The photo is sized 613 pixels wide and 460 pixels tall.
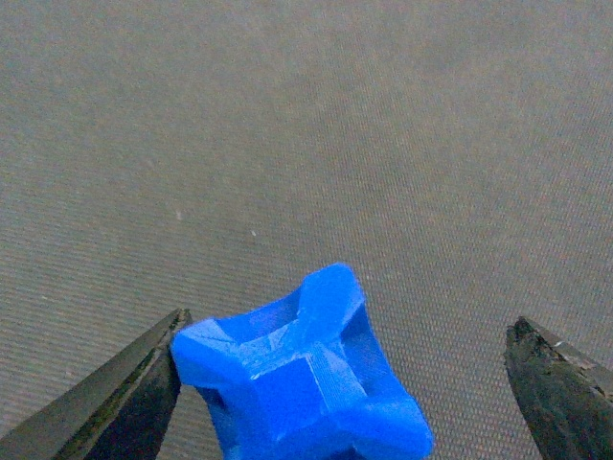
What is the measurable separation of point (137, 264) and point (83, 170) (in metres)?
0.069

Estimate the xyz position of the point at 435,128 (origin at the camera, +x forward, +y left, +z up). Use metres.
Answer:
(0.213, -0.068, 0.060)

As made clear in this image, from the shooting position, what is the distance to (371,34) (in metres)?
0.256

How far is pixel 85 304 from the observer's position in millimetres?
174

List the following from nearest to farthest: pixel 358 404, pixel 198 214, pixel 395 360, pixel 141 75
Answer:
pixel 358 404 → pixel 395 360 → pixel 198 214 → pixel 141 75

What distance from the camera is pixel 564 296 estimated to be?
168 millimetres

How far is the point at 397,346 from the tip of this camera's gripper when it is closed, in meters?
0.066

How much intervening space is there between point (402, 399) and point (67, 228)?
18.5cm

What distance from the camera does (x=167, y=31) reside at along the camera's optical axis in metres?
0.257

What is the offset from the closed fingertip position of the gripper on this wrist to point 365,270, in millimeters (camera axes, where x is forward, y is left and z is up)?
(72, -14, 8)

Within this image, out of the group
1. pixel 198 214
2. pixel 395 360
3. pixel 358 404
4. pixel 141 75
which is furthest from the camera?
pixel 141 75

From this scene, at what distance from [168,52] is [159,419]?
23.6 cm

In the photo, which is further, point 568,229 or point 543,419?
point 568,229

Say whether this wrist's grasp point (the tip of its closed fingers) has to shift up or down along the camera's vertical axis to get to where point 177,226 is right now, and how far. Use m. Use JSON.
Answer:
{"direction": "up", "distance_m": 0.028}

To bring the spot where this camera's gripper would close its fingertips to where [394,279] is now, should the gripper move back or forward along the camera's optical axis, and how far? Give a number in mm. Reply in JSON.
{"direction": "forward", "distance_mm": 69}

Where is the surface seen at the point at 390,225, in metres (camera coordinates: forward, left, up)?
(0.182, -0.036, 0.005)

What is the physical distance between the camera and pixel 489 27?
26.0 cm

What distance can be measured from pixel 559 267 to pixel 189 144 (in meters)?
0.196

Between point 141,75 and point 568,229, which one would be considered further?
point 141,75

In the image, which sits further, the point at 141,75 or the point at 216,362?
the point at 141,75

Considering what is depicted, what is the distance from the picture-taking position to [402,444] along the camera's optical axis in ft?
0.229

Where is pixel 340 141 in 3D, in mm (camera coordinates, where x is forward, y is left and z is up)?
(208, -14, 52)

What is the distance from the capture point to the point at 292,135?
0.211m

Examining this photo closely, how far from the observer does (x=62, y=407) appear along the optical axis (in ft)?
0.217

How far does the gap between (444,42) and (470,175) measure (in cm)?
11.1

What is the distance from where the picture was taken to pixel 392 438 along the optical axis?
0.070m

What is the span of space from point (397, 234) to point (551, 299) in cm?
7.2
